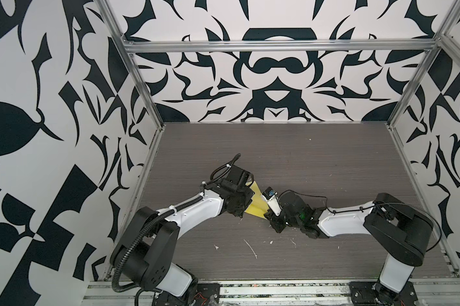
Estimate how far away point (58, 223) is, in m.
0.662
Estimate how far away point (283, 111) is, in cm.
124.1
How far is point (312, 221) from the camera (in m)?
0.684
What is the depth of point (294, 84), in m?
1.118
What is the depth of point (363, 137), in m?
1.240
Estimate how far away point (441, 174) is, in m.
0.946
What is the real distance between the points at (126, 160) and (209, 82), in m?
0.483
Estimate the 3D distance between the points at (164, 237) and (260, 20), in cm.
79.7
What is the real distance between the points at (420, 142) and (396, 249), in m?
0.729
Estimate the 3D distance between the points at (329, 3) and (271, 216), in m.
0.762
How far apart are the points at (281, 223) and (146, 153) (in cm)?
76.0
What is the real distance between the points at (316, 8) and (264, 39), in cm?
22.1
